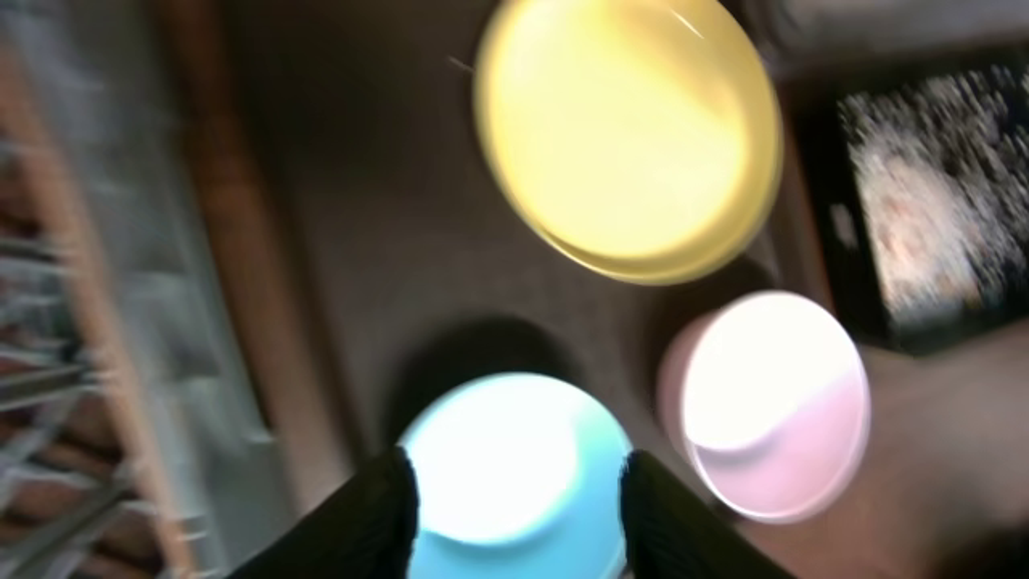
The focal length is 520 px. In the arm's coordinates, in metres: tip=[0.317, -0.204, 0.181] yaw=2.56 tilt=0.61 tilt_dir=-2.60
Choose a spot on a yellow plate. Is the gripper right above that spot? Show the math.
Yellow plate: at (627, 106)
Going straight down, the gripper lands at: (412, 381)
Offset right in the picture ~ 0.120 m
Offset up in the picture ~ 0.160 m
Picture right, in the arm's axes = (cos(yaw), sin(yaw)) = (cos(2.56), sin(2.56)) = (-0.836, 0.549)
Picture up, in the arm's axes = (-sin(yaw), cos(yaw)) = (-0.549, -0.836)
Move = offset right * picture right + offset up * picture up = 0.120 * (-0.836, 0.549) + 0.160 * (-0.549, -0.836) = (-0.188, -0.068) m
Target = tip + move = (0.317, -0.204) + (-0.188, -0.068) = (0.129, -0.272) m
Length of the move = sqrt((-0.188)**2 + (-0.068)**2) = 0.200 m
Lined up (within 0.02 m)? 0.200 >= 0.02, so no
